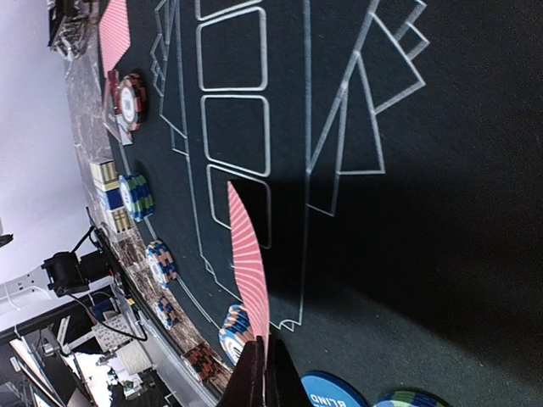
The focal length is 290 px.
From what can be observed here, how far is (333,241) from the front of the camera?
10.3cm

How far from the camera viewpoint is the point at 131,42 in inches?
7.18

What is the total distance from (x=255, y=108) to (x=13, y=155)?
0.718 m

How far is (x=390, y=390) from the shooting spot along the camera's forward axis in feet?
0.333

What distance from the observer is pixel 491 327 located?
0.064m

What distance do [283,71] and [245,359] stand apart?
9.5 cm

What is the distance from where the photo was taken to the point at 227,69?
0.378ft

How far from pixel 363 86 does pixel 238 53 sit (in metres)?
0.057

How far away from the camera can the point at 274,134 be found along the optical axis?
108 mm

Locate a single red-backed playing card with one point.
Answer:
(249, 271)

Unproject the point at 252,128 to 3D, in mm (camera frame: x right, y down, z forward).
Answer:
(-5, -31, 116)

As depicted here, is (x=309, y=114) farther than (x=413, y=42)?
Yes

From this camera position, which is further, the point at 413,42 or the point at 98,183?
the point at 98,183

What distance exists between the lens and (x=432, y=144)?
67 mm

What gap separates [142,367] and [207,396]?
0.523 meters

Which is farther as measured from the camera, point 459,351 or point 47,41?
point 47,41

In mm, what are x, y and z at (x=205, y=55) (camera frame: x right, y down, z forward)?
(-27, -70, 123)

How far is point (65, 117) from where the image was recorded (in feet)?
1.894
